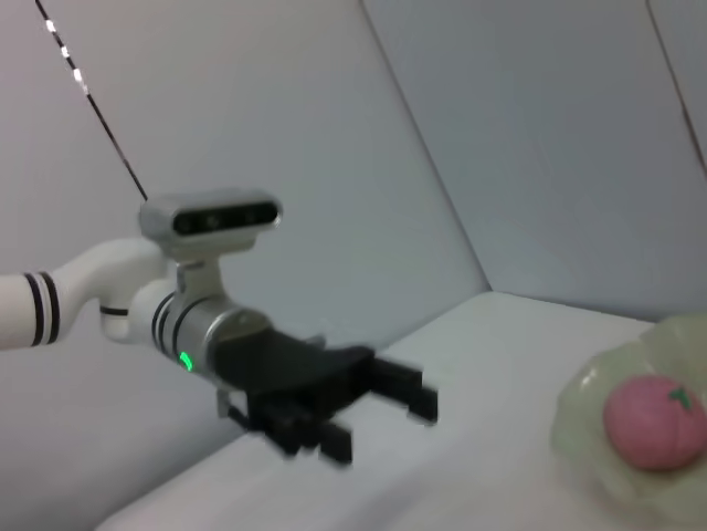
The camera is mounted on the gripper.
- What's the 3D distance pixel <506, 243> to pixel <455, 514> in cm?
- 40.5 cm
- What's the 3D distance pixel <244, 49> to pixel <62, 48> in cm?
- 20.0 cm
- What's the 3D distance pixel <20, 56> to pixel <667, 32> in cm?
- 63.5 cm
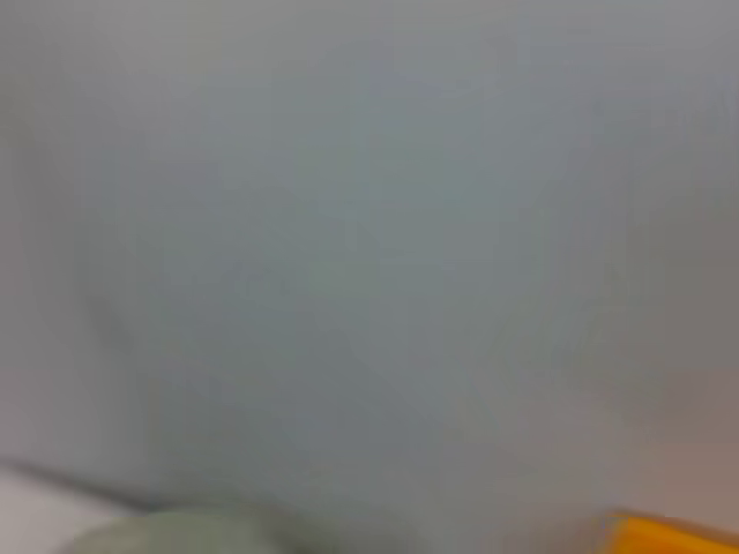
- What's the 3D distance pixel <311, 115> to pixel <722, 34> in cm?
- 16.9 cm
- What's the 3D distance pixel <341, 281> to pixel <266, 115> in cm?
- 9.1 cm
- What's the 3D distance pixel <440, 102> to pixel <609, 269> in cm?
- 10.3 cm
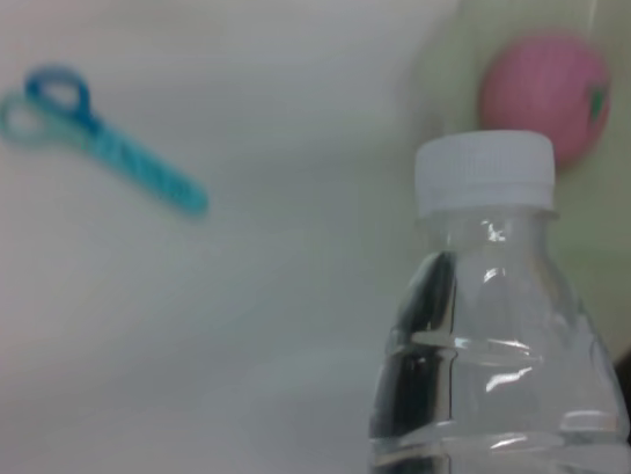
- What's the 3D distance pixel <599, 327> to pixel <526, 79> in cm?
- 12.9 cm
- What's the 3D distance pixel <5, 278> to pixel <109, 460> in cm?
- 10.2 cm
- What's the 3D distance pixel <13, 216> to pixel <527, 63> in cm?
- 27.2 cm
